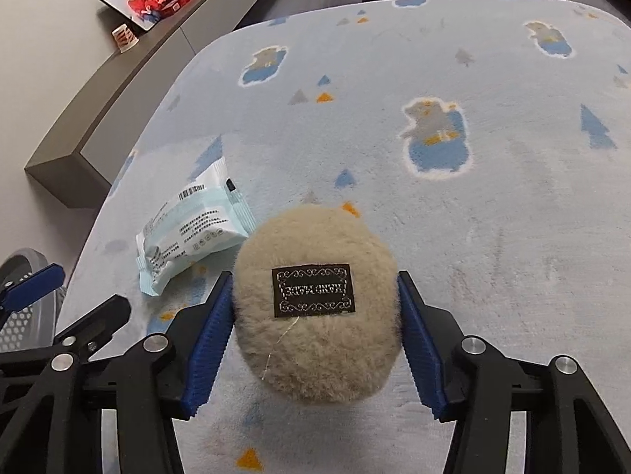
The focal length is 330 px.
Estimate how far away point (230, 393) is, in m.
0.17
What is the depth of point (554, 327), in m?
0.14
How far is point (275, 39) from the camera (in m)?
0.42
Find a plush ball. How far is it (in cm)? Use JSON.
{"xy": [334, 358], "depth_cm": 9.5}
